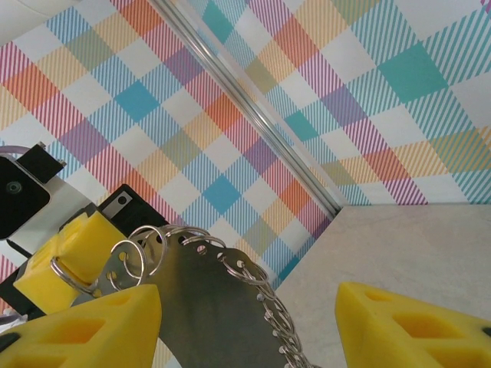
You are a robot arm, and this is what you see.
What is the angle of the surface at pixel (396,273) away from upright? 90 deg
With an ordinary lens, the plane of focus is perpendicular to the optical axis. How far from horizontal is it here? 78 deg
